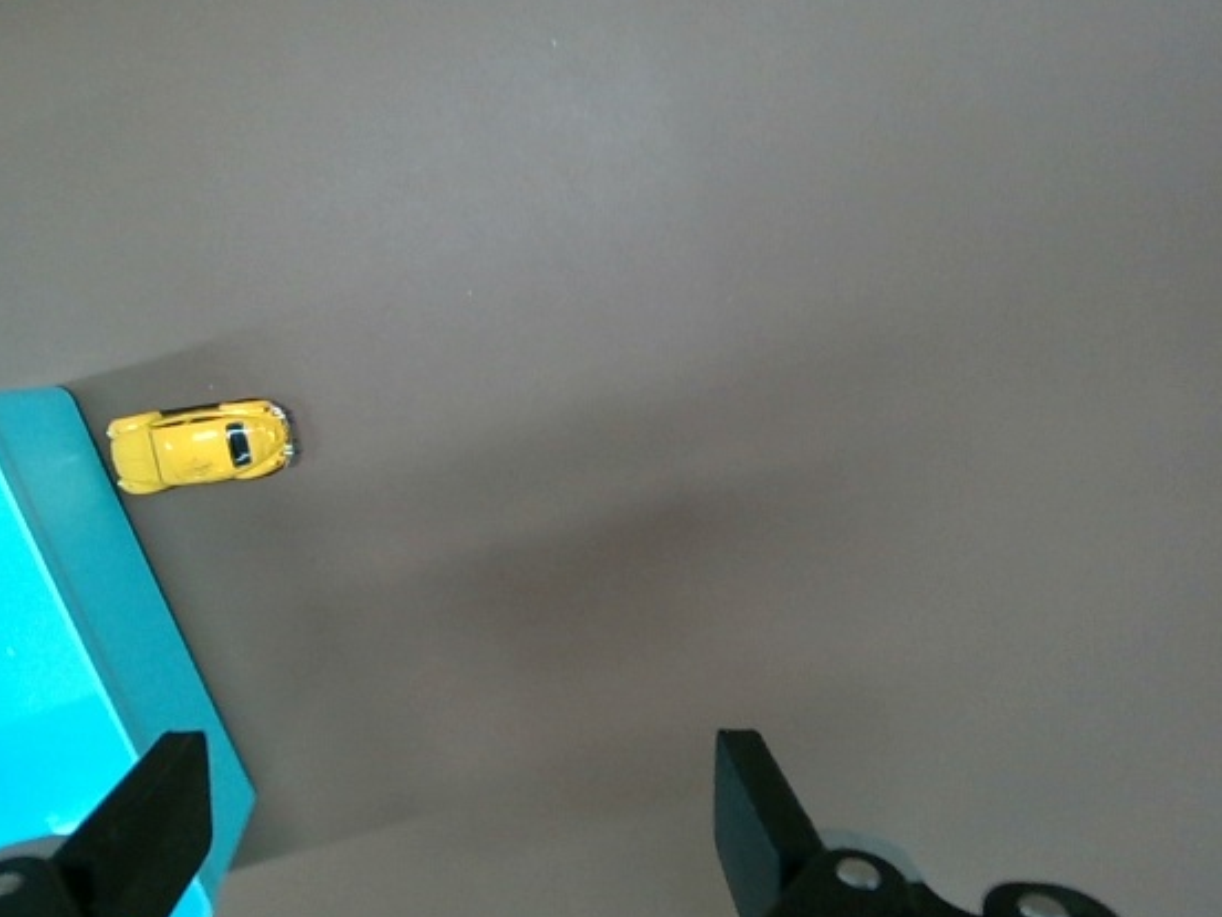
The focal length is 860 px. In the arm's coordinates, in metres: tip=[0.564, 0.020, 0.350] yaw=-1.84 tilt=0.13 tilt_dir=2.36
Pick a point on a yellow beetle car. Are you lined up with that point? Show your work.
Yellow beetle car: at (231, 441)
Spot straight below the gripper: (540, 409)
Error right in the picture ~ -0.177 m
Error up in the picture ~ -0.012 m
Picture right, in the arm's axes = (cos(yaw), sin(yaw)) = (cos(-1.84), sin(-1.84)) = (-0.266, -0.964)
Picture up, in the arm's axes = (-sin(yaw), cos(yaw)) = (0.964, -0.266)
Move = error right * picture right + error up * picture up = -0.177 * (-0.266, -0.964) + (-0.012) * (0.964, -0.266) = (0.036, 0.174) m
Target = tip + move = (0.564, 0.020) + (0.036, 0.174) = (0.600, 0.194) m
Length of the move = sqrt(0.036**2 + 0.174**2) = 0.178 m
Lined up (within 0.02 m)? 0.178 >= 0.02, so no
